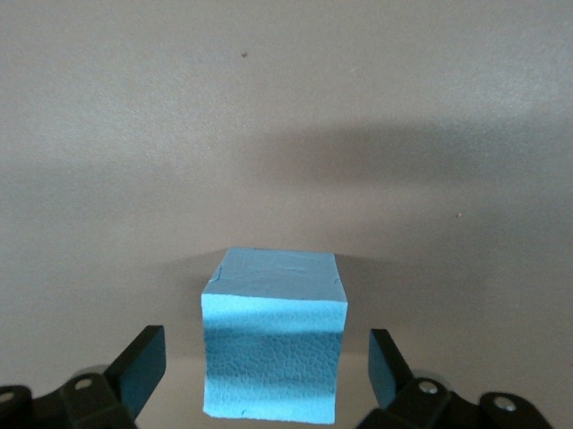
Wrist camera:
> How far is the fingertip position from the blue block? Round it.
1in.
